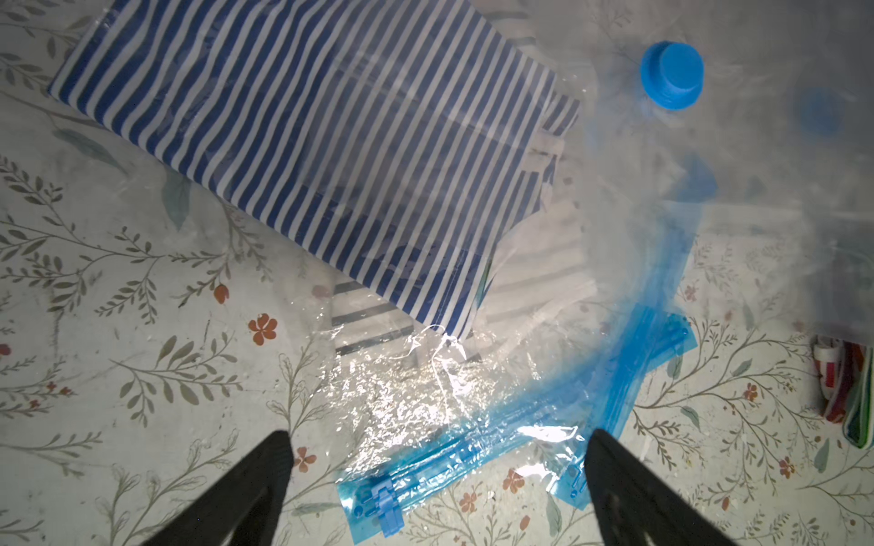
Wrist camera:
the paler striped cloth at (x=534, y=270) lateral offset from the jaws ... Right by 3 inches.
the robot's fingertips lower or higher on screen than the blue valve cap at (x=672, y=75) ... Lower.
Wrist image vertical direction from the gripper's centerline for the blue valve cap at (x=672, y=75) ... Up.
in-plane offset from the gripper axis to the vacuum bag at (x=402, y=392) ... Left by 1 inch, down by 3 inches.
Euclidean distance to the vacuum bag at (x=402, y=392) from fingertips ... 5 inches.
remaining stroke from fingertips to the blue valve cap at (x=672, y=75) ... 9 inches.
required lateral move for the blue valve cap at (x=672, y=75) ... Right.
